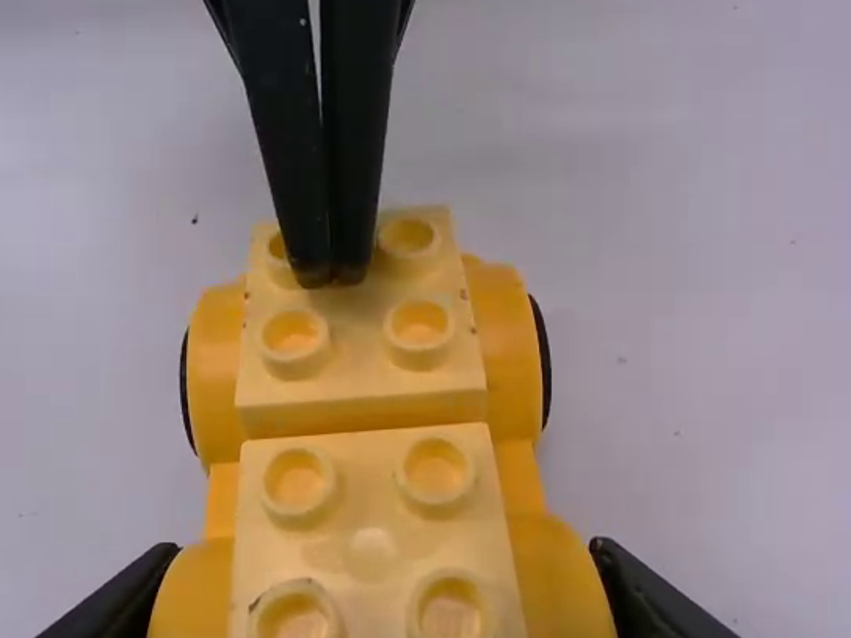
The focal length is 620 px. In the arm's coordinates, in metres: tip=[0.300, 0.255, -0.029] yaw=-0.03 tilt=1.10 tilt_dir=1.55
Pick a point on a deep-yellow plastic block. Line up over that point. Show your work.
Deep-yellow plastic block: at (381, 351)
Spot straight below the gripper: (382, 576)
Gap right in the picture ≈ 0.001 m
Gap up in the picture ≈ 0.018 m
Picture right, in the arm's axes = (cos(yaw), sin(yaw)) = (cos(-0.03), sin(-0.03)) = (1.000, -0.030)
Picture up, in the arm's axes = (-sin(yaw), cos(yaw)) = (0.030, 1.000)
Move = gap right × picture right + gap up × picture up = 0.001 × (1.000, -0.030) + 0.018 × (0.030, 1.000) = (0.002, 0.018) m
Goal = tip + move = (0.300, 0.255) + (0.002, 0.018) = (0.302, 0.273) m
Distance to move = √(0.002² + 0.018²) = 0.018 m
Lined up before the move (within 0.02 m)? 0.018 < 0.02, so yes
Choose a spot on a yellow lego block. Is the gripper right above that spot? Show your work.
Yellow lego block: at (378, 609)
Spot straight below the gripper: (382, 576)
Gap right in the picture ≈ 0.000 m
Gap up in the picture ≈ -0.012 m
Picture right, in the arm's axes = (cos(yaw), sin(yaw)) = (cos(-0.03), sin(-0.03)) = (1.000, -0.030)
Picture up, in the arm's axes = (-sin(yaw), cos(yaw)) = (0.030, 1.000)
Move = gap right × picture right + gap up × picture up = 0.000 × (1.000, -0.030) + (-0.012) × (0.030, 1.000) = (0.000, -0.012) m
Goal = tip + move = (0.300, 0.255) + (0.000, -0.012) = (0.300, 0.243) m
Distance to move = √(0.000² + (-0.012)²) = 0.012 m
Lined up (within 0.02 m)? 0.012 < 0.02, so yes
